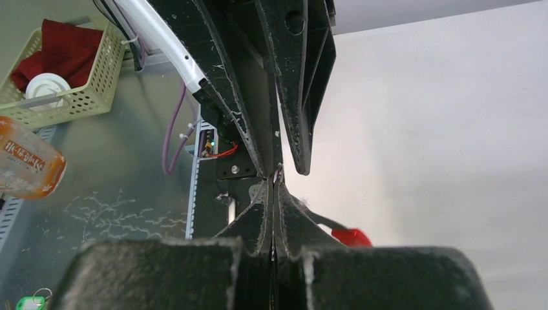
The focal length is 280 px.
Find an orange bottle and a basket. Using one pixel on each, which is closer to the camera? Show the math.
Orange bottle: at (33, 165), depth ≈ 47.6 cm
Basket: at (86, 99), depth ≈ 57.2 cm
Compare the depths: 47.6 < 57.2
Answer: orange bottle
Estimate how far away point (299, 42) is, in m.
0.116
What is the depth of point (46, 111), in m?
0.579
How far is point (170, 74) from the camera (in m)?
0.657
